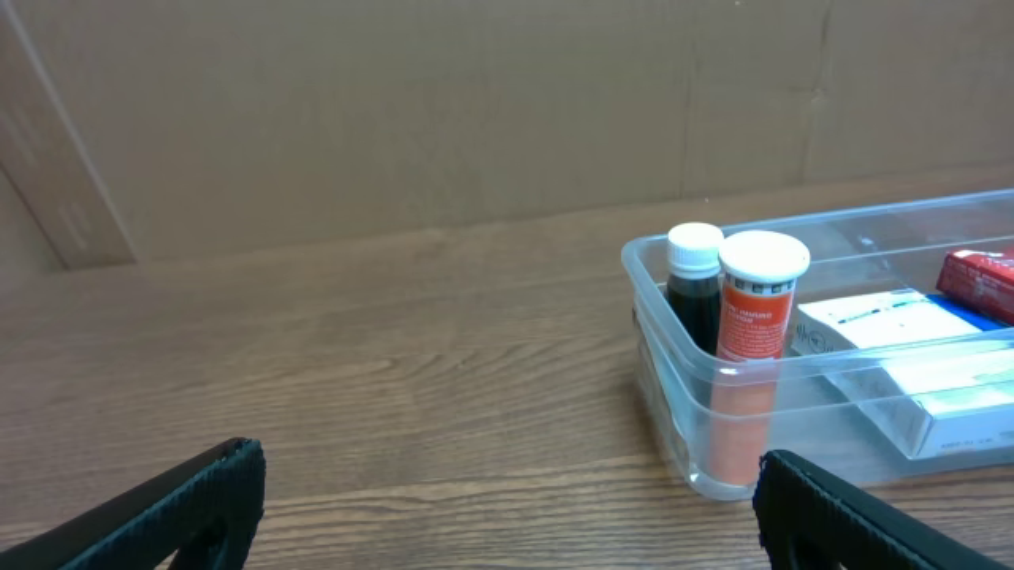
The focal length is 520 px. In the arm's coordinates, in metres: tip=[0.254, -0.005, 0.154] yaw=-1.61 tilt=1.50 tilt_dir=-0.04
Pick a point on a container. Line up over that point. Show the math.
Container: pixel (878, 246)
Spot straight below the gripper: below the image
Offset right in the image ≈ 0.236 m
Offset up in the image ≈ 0.237 m
Image right, in the arm's axes = (cos(yaw), sin(yaw)) = (cos(-1.61), sin(-1.61)) = (-0.039, -0.999)
Image up, in the arm's axes = (-sin(yaw), cos(yaw)) = (0.999, -0.039)
Move = offset right × image right + offset up × image up = 0.236 × (-0.039, -0.999) + 0.237 × (0.999, -0.039) = (0.228, -0.245) m
Target = tip + move = (0.254, -0.005) + (0.228, -0.245) = (0.482, -0.250) m
Distance to move = √(0.228² + (-0.245)²) = 0.335 m
Lined up already (within 0.02 m)? 0.335 ≥ 0.02, so no
